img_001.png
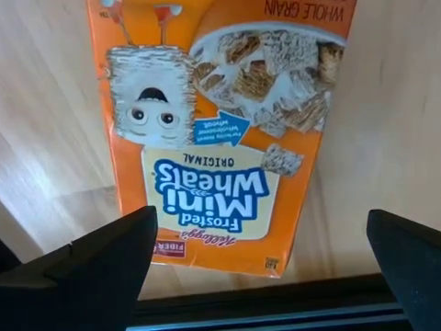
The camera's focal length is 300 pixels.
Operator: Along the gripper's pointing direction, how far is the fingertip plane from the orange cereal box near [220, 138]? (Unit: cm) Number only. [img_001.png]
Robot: 0.6
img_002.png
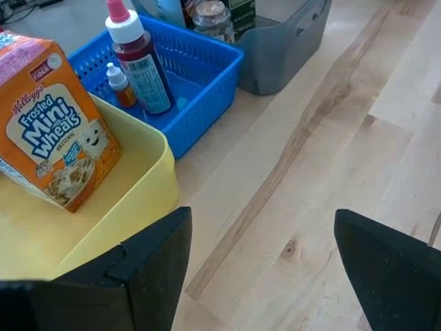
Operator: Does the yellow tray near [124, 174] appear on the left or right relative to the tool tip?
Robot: left
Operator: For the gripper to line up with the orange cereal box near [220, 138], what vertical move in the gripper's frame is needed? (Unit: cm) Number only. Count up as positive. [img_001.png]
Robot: 2.9
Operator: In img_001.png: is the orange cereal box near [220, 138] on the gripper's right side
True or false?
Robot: False.
